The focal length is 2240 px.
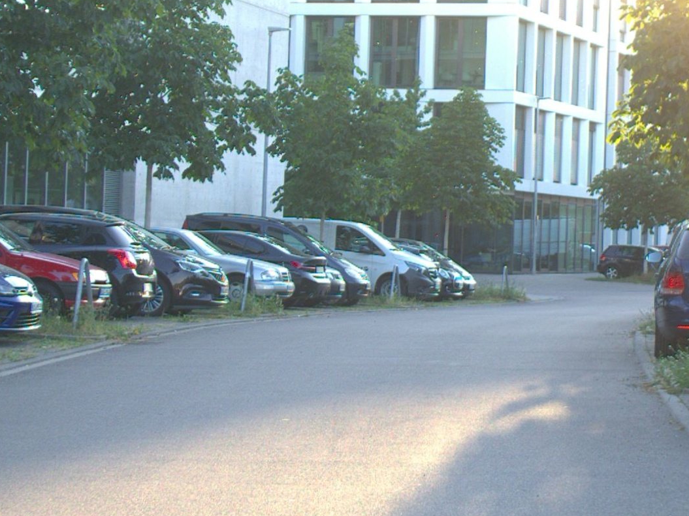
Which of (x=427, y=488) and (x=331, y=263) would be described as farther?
(x=331, y=263)

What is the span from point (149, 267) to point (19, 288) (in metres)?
7.01

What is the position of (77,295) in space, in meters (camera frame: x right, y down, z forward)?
(-3.21, 0.45, 26.84)

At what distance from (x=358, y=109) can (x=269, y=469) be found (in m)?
36.7

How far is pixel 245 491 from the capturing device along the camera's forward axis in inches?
467

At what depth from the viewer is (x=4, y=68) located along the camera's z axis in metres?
26.4

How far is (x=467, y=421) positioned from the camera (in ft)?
51.7

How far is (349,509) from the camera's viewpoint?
1116cm

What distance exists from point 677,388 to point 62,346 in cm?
788

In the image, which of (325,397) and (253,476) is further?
(325,397)

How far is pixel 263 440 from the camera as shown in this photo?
14.5m

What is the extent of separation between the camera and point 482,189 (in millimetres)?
61401

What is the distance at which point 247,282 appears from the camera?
34651 mm

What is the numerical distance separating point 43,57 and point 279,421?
1303 cm

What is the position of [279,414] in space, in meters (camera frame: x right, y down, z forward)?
(-0.47, 1.13, 16.20)

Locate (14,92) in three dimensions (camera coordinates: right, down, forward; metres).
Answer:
(-4.01, -1.99, 27.04)

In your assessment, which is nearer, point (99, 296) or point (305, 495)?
point (305, 495)

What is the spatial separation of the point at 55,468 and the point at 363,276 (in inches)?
1339

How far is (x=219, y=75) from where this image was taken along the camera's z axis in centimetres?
3644

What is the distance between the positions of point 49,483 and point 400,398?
590cm

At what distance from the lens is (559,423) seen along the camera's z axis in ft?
51.6

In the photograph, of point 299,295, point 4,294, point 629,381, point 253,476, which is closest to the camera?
point 253,476

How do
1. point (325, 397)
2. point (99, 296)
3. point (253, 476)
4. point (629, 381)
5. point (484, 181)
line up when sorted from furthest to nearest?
point (484, 181) > point (99, 296) > point (629, 381) > point (325, 397) > point (253, 476)
